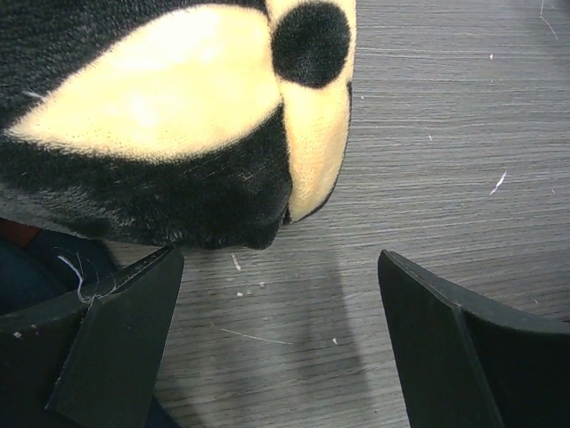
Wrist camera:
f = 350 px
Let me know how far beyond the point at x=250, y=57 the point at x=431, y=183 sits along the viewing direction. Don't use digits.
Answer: Twelve centimetres.
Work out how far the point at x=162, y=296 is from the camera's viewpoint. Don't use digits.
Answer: Thirteen centimetres.
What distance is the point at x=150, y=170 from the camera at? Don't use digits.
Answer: Ten centimetres.
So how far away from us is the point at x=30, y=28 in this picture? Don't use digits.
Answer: Eight centimetres.
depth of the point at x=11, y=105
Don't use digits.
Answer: Nine centimetres.
